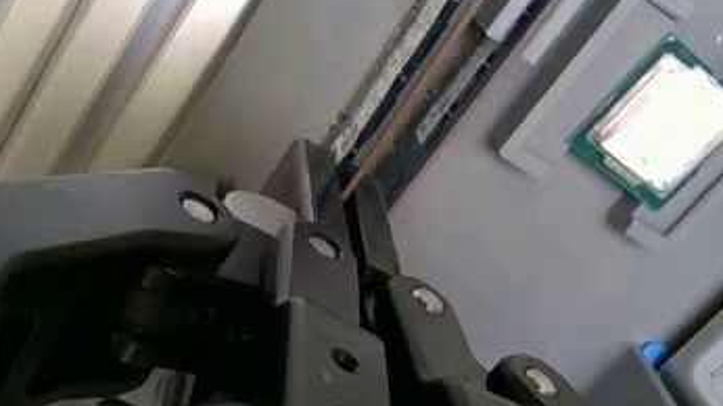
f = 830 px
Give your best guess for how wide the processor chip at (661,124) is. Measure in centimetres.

3.6 centimetres.

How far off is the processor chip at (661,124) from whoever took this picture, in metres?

0.220 metres.

